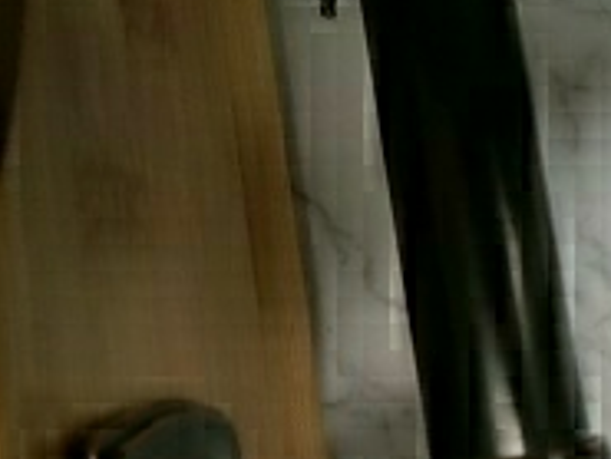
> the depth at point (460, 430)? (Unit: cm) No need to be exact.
13 cm
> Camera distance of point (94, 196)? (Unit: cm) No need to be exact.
14 cm
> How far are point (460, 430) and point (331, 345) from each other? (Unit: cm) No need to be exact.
10 cm
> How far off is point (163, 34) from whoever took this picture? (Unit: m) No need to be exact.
0.17 m
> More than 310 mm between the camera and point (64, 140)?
no
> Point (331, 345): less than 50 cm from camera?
yes
